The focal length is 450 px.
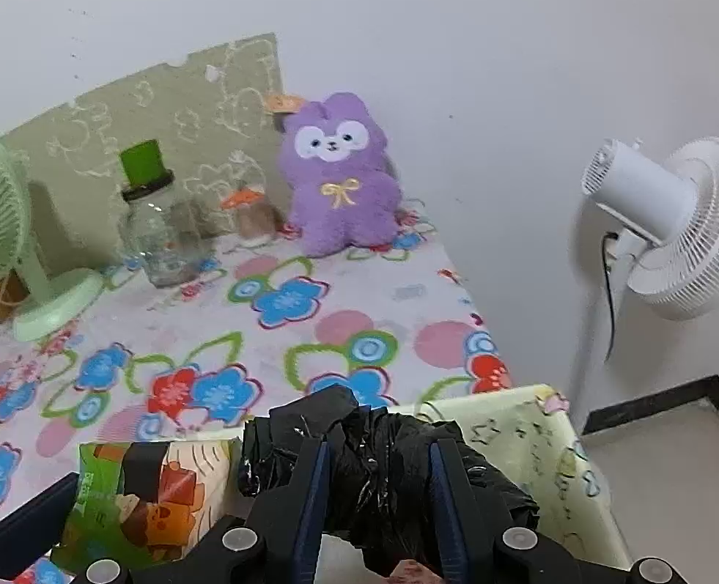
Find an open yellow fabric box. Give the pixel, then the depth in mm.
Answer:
(528, 431), 193 mm

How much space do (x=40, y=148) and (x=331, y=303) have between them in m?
0.55

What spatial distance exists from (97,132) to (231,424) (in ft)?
1.69

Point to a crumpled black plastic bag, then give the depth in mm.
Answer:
[373,461], 125 mm

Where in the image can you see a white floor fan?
[682, 225]

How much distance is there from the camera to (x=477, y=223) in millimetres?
706

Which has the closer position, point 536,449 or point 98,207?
point 536,449

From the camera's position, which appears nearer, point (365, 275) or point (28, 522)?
point (28, 522)

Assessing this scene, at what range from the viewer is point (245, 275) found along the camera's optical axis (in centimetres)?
53.8

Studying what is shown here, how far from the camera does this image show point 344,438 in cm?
13.0

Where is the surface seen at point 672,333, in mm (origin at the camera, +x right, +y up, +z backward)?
(742, -79, -885)

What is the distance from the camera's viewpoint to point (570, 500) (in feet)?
0.48

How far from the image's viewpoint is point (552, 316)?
2.666ft

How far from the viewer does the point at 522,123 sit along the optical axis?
2.049 ft

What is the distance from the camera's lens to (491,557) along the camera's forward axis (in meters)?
0.07

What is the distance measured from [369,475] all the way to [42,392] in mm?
465

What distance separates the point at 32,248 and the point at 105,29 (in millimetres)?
331

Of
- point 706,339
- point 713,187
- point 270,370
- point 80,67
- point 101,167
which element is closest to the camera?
point 270,370

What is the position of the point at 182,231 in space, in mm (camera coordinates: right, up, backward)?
(-221, 79, -536)

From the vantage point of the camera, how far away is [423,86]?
592 mm
